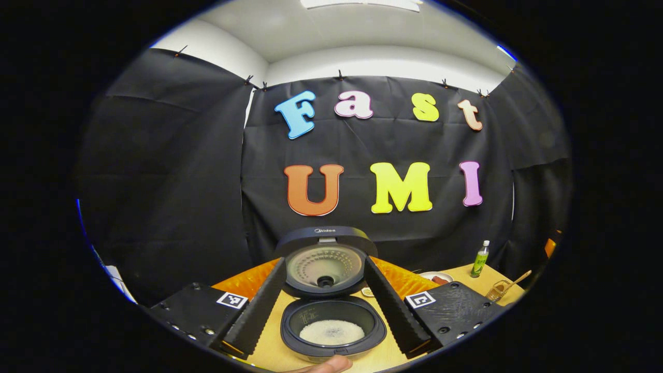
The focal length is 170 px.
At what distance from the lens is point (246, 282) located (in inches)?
3.55

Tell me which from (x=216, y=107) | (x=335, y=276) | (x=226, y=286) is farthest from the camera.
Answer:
(x=216, y=107)

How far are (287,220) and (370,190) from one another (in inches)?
18.26

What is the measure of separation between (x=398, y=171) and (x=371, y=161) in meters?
0.16

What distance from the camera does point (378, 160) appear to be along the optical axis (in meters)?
0.84

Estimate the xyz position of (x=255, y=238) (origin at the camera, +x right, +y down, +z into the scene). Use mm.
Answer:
(-438, 324, 838)

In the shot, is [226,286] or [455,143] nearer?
[226,286]

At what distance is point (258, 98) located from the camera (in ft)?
3.00

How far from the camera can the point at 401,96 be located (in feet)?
2.67

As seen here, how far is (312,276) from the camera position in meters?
0.30

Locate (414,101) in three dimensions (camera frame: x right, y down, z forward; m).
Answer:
(0.518, -0.615, 0.801)

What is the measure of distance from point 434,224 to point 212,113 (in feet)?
4.71

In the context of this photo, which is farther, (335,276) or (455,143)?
(455,143)

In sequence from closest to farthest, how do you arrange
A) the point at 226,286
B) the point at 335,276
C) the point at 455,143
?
1. the point at 226,286
2. the point at 335,276
3. the point at 455,143

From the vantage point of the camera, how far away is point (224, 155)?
0.76 meters

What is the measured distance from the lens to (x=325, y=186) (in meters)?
0.84

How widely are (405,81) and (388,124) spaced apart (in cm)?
45.7

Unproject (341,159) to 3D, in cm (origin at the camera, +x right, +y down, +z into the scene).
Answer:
(5.5, -17.5, 85.8)

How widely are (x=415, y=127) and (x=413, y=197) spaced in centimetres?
46.1

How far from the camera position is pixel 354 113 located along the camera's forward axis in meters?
0.85

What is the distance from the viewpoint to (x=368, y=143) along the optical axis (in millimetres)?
848

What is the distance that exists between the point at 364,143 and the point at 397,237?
1.952ft
